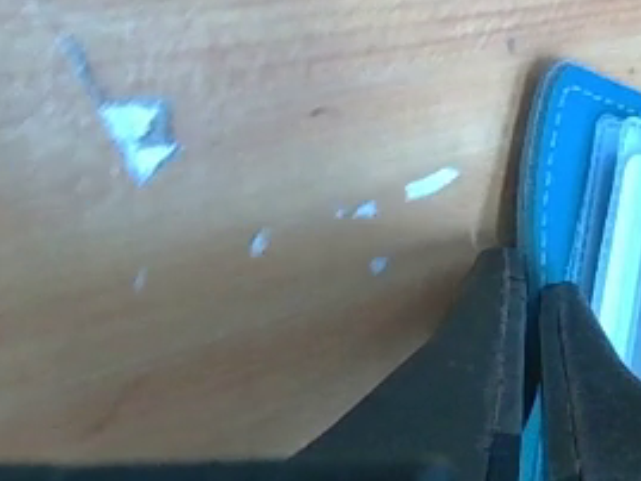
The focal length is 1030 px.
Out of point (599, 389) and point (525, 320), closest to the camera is point (599, 389).
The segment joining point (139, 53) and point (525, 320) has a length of 6 centimetres.
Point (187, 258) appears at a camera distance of 13 centimetres.
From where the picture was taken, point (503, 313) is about 12 centimetres away.
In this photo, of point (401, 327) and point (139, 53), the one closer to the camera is point (139, 53).
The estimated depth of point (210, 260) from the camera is 13 centimetres.
